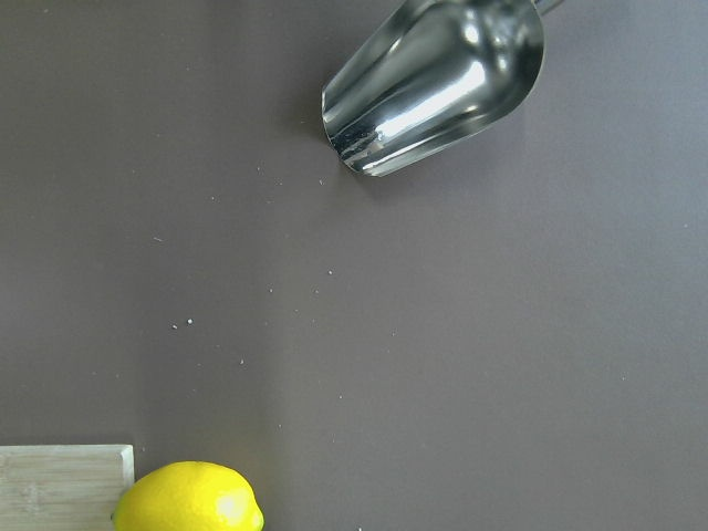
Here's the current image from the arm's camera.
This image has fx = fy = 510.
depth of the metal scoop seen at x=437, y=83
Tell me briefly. About 0.334 meters from the camera.
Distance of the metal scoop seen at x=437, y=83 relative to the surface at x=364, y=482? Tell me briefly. Looks like 0.279 meters.
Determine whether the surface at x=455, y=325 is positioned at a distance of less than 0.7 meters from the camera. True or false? true
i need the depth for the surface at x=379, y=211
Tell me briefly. It's roughly 0.358 meters from the lens.
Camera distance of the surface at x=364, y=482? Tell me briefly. About 0.362 meters from the camera.
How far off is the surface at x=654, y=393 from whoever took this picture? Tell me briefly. Roughly 0.365 meters.
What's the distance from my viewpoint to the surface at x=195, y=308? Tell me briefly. That's 0.357 meters.
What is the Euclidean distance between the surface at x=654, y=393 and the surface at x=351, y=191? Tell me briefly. Approximately 0.260 meters.
